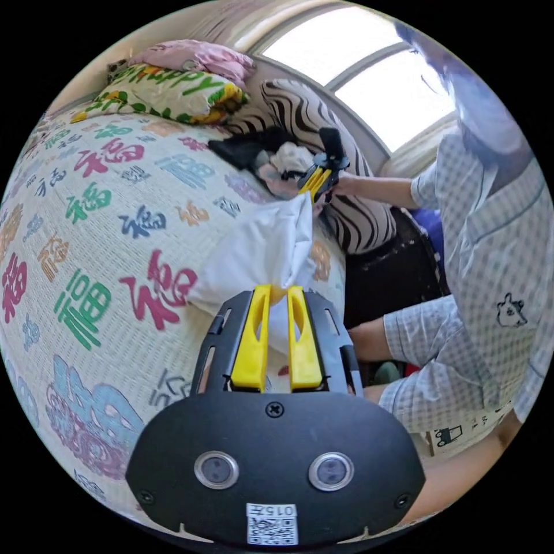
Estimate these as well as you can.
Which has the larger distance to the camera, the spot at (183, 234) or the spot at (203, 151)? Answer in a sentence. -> The spot at (203, 151) is farther.
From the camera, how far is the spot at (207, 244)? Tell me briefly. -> Maybe 25.5 cm.
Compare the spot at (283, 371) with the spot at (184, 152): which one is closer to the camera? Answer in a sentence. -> It's the spot at (283, 371).
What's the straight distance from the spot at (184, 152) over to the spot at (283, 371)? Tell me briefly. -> About 58.7 cm apart.
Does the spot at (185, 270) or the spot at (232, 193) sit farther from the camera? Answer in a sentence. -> I'd go with the spot at (232, 193).
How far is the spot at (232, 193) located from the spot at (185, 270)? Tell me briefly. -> Estimated: 25.2 cm.
